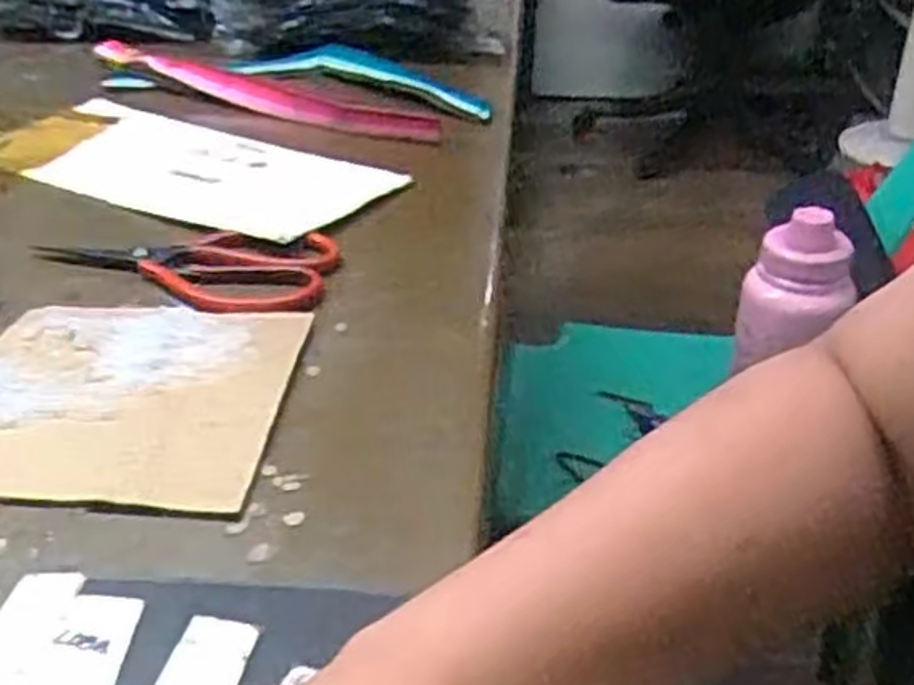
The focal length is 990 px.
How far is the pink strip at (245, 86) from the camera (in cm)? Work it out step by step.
Opposite edges: (94, 54), (442, 134)
Real span parallel to the image plane ≈ 29.9 cm
Span in pixels = √((442 − 94)² + (134 − 54)²) = 357 px
Depth = focal length × real span / span in pixels = 990 × 29.9 / 357 = 82.9 cm
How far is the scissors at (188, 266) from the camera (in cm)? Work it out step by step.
Opposite edges: (36, 253), (341, 253)
Real span parallel to the image plane ≈ 17.8 cm
Span in pixels = 341 − 36 = 305 px
Depth = focal length × real span / span in pixels = 990 × 17.8 / 305 = 57.8 cm
